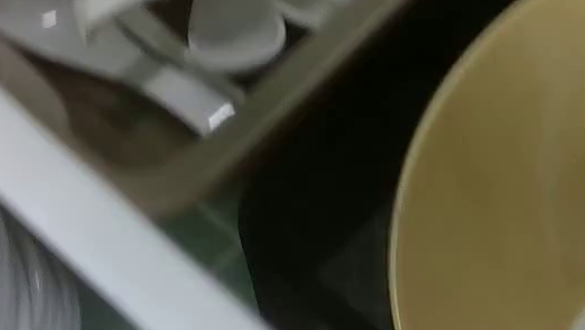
Less than 10 cm from the camera: is that where the spot at pixel (x=195, y=308) is?
(A) No
(B) Yes
Answer: A
Less than 80 cm from the camera: is that where the spot at pixel (x=439, y=121) is?
(A) Yes
(B) No
Answer: A
Less than 50 cm from the camera: is that where the spot at pixel (x=354, y=159) is?
(A) No
(B) Yes
Answer: B
Less than 20 cm from the camera: is that where the spot at pixel (x=71, y=274) is?
(A) No
(B) Yes
Answer: A
Less than 90 cm from the camera: is that where the spot at pixel (x=251, y=280) is?
(A) Yes
(B) No
Answer: A
Less than 20 cm from the camera: is that where the spot at pixel (x=415, y=116) is?
(A) Yes
(B) No
Answer: B
Give me the range from the camera to the spot at pixel (x=442, y=207).
(A) 18.8 cm
(B) 94.5 cm
(C) 32.2 cm
(D) 55.1 cm
Answer: C
